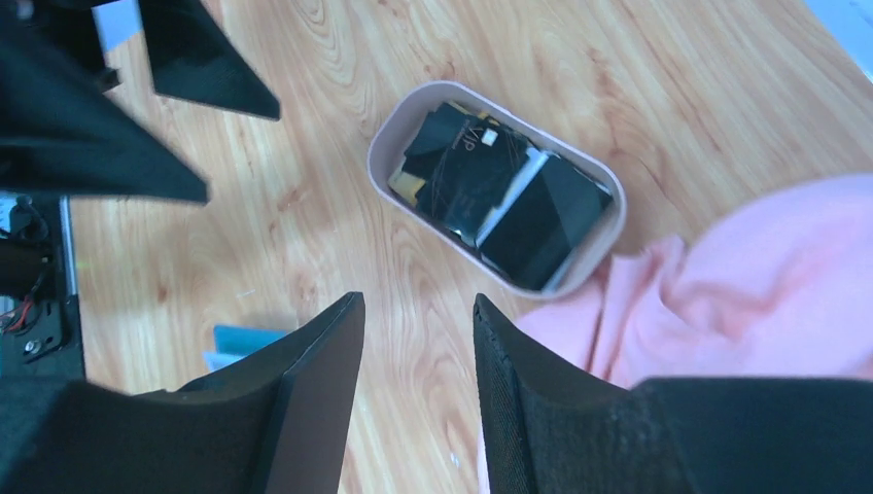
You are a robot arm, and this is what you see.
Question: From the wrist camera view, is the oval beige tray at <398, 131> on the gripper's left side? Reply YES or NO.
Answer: YES

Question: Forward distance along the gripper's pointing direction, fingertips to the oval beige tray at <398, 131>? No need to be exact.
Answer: about 22cm

